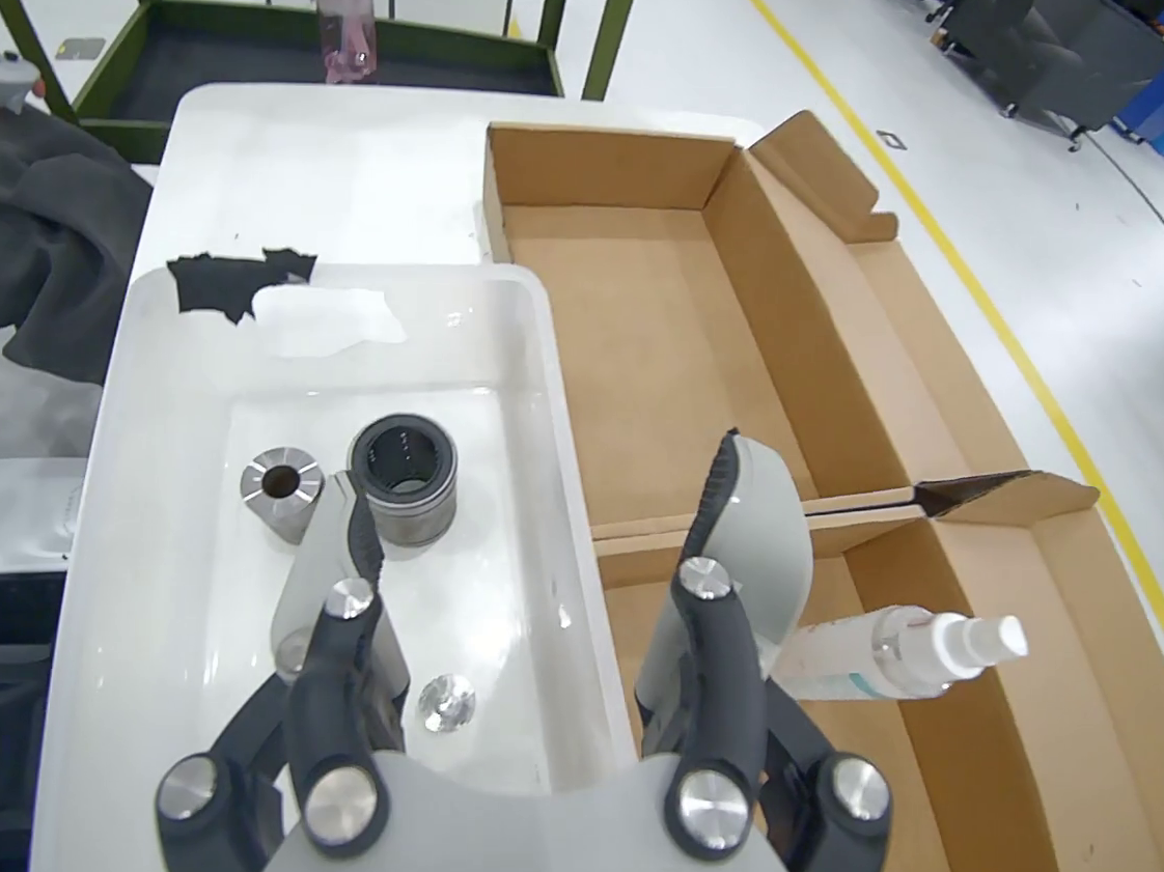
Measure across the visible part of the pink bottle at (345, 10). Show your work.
Physical size: about 7.5 cm
Opposite edges: (316, 13), (373, 8)
Size in pixels = sqrt((373 - 316)^2 + (13 - 8)^2) = 57 px
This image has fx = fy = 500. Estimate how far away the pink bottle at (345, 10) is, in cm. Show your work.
Distance from the camera = focal length * physical size / size in pixels = 500 * 7.5 / 57 = 65.8 cm
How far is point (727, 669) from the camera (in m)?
0.074
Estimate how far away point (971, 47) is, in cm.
256.6
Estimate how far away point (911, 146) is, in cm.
196.5
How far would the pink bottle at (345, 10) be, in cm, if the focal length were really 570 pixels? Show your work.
Distance from the camera = focal length * physical size / size in pixels = 570 * 7.5 / 57 = 75.0 cm
